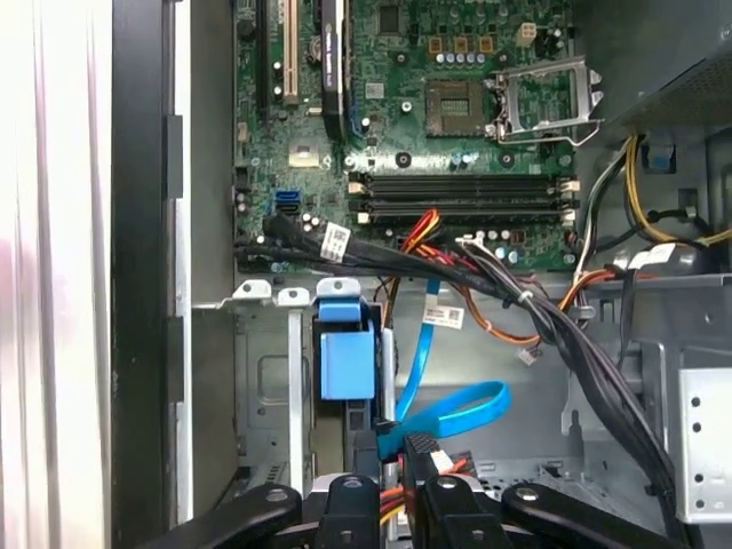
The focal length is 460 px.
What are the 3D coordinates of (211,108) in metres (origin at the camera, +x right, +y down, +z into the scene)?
(-0.090, -0.101, 0.267)

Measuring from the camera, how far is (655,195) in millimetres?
339

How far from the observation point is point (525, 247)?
0.325 m

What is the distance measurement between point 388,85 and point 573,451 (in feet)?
0.992

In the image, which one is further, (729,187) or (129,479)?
(729,187)

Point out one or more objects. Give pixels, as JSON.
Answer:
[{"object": "light blue ribbon cable", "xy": [452, 410]}, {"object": "black connector", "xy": [386, 452]}]

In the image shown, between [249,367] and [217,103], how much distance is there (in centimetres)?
18.2

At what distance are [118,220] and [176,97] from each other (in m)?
0.052

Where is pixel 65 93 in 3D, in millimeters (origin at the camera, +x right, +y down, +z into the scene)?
(-224, -140, 338)

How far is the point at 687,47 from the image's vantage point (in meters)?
0.227

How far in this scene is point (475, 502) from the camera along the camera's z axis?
10.5 cm

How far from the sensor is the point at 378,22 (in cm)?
33.0

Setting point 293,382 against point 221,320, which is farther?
point 221,320

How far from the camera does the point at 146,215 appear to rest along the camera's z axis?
0.164 meters

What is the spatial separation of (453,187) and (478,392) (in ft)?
0.506

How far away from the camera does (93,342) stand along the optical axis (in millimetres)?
334

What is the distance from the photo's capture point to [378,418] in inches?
7.45

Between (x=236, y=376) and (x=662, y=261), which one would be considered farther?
(x=236, y=376)
